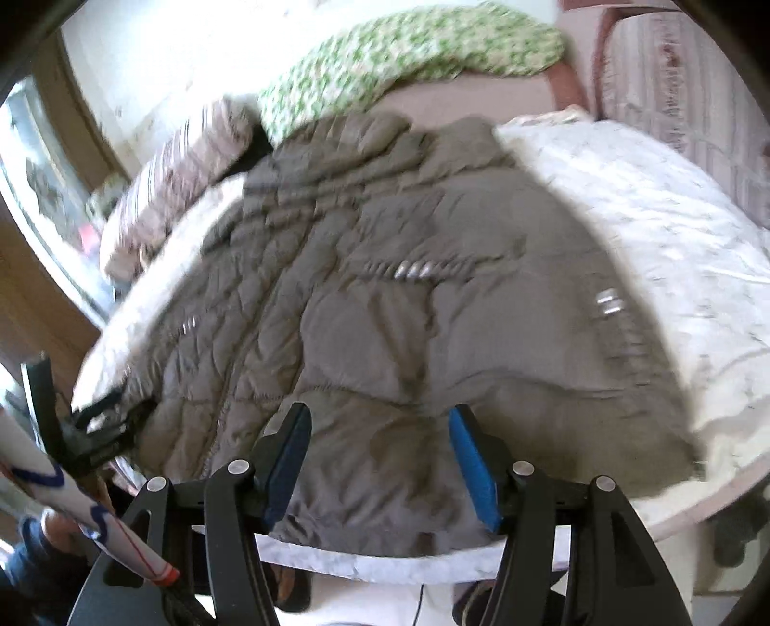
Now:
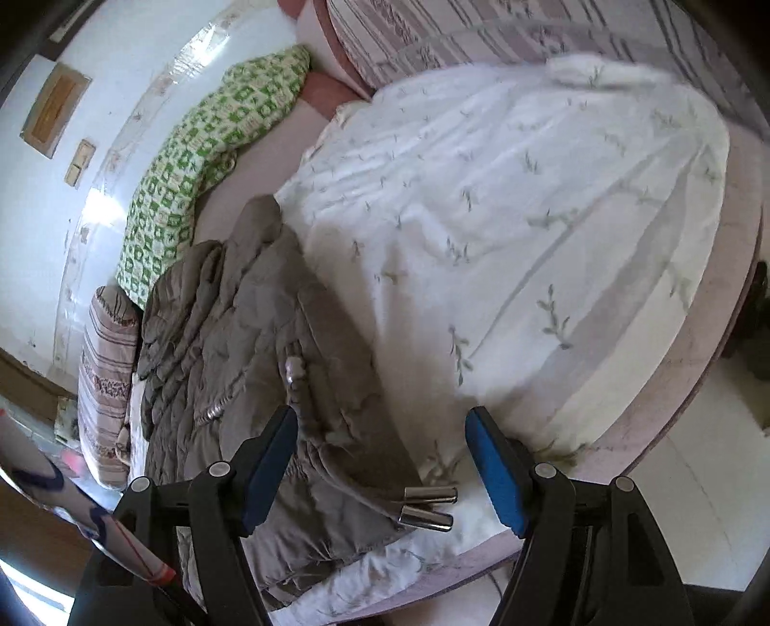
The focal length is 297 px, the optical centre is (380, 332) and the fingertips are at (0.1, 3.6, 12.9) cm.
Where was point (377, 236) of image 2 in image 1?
[641, 246]
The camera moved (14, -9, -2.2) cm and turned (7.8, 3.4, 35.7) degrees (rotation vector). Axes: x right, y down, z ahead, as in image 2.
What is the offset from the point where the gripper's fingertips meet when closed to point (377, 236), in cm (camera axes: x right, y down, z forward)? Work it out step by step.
Match in image 1: (641, 246)
Lens distortion: too large to triangulate
Depth by eye ~ 22.3 cm
Right of the camera ~ -0.2 cm
Down from the camera ~ -7.5 cm
Offset = (right, down, depth) - fingertips = (-0.2, -7.5, 22.3) - (0.1, 3.6, 12.9) = (-0.3, -11.1, 9.4) cm
Between the fingers? no
